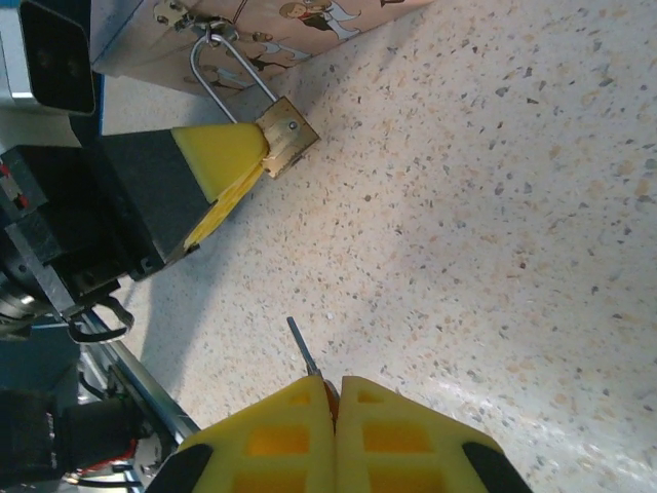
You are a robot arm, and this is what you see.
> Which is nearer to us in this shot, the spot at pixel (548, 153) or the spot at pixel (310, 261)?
The spot at pixel (548, 153).
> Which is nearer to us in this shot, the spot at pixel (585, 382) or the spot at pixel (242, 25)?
The spot at pixel (585, 382).
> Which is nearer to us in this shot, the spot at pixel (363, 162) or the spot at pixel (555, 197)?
The spot at pixel (555, 197).
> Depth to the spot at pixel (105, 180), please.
17.5 cm.
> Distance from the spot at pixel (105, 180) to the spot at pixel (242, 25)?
9.4 cm.
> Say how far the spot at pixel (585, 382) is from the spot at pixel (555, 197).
5.7 cm.
